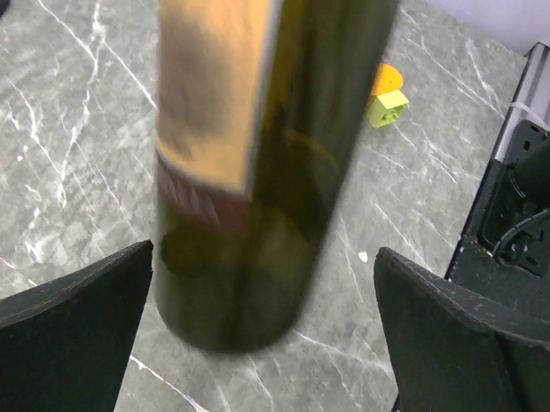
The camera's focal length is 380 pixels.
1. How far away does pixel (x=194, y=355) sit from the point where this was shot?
Somewhere near 0.28 metres.
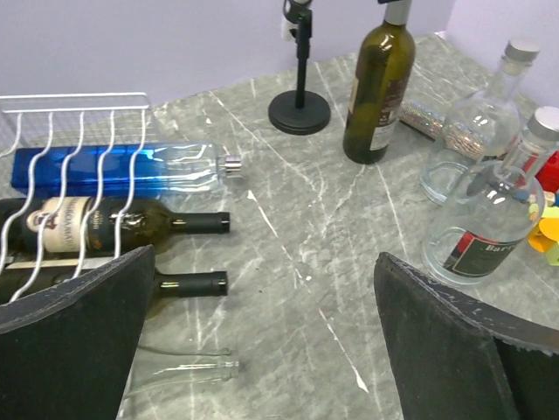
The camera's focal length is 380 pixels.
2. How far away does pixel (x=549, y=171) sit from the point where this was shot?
Somewhere near 0.54 metres.
